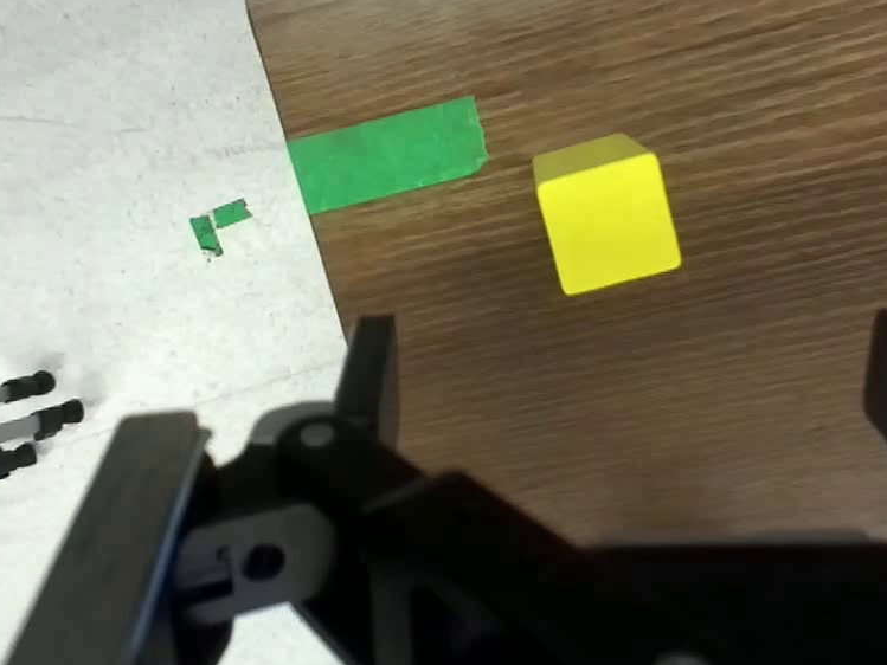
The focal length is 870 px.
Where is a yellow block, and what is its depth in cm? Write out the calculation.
Location: (599, 181)
Endpoints: (546, 227), (666, 196)
Apparent span = √((666 - 546)² + (227 - 196)²) = 124 px
Actual span ≈ 2.9 cm
Depth = focal length · actual span / apparent span = 870 · 2.9 / 124 = 20.3 cm
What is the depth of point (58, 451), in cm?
104.0
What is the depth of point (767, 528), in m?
0.296
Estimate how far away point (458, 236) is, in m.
0.275
